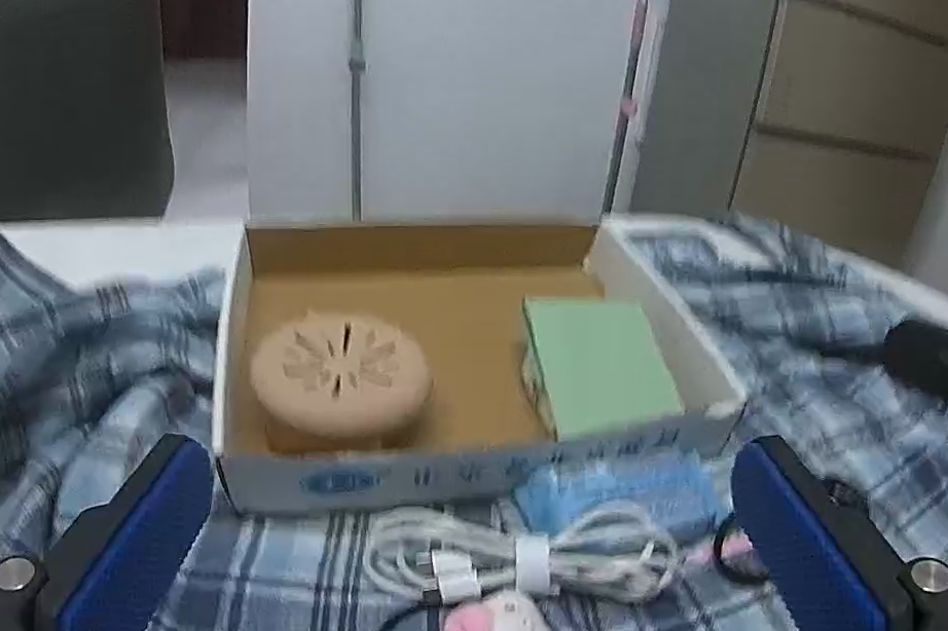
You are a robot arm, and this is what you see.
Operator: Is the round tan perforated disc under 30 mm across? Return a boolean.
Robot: False
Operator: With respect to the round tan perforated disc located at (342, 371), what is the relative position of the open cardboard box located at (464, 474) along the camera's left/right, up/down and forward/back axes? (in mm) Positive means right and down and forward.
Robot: [54, 39, -24]
